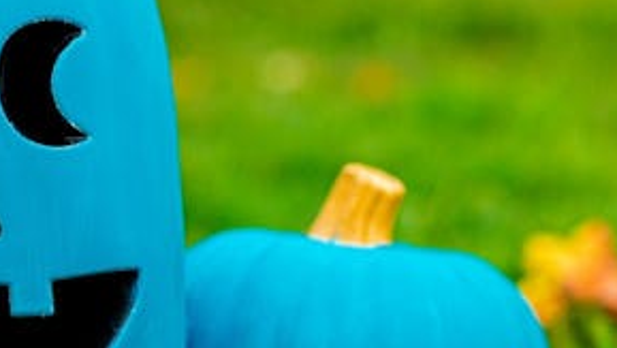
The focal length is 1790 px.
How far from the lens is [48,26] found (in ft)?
7.18

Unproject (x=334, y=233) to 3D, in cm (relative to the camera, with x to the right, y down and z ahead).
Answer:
(4, 9, 262)

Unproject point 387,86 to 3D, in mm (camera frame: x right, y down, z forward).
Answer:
(298, -331, 6815)

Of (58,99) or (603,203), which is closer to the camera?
(58,99)

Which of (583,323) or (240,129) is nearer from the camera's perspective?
(583,323)

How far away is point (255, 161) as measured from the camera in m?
5.46

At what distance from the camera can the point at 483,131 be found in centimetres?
610

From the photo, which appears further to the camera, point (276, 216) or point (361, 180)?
point (276, 216)

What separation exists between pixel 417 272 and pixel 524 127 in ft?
12.0

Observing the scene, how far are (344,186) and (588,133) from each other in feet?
12.2

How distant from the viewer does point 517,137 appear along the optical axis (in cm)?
594

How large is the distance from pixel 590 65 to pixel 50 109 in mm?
5568

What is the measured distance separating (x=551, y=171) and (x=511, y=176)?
144 mm

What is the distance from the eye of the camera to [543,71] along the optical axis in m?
7.45

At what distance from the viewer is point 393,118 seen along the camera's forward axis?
20.1 feet

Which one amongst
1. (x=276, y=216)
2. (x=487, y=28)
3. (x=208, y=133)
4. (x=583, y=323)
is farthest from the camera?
(x=487, y=28)

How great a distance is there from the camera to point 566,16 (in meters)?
8.10

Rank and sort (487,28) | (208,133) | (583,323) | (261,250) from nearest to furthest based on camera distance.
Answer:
(261,250)
(583,323)
(208,133)
(487,28)

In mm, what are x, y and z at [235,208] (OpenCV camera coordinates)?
(-197, 93, 4848)

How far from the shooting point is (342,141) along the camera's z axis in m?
5.69

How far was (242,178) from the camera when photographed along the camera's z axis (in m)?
5.19

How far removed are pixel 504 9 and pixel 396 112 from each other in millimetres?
2145

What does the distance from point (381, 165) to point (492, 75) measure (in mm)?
1837
